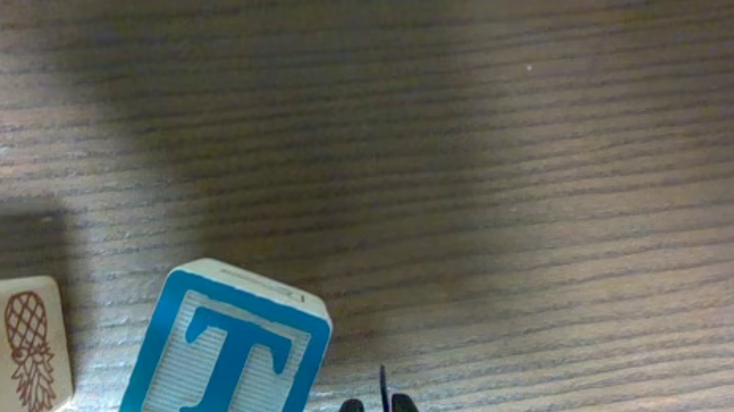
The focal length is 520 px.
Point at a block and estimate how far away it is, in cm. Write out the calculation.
Pixel: (238, 331)
Endpoints: (145, 336), (308, 392)
Size in pixels = √((308 − 145)² + (392 − 336)²) = 172 px
Actual size ≈ 2.9 cm
Depth = focal length × actual size ÷ size in pixels = 520 × 2.9 ÷ 172 = 8.8 cm
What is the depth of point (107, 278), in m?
0.115
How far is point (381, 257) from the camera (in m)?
0.123
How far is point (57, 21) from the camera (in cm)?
11.1
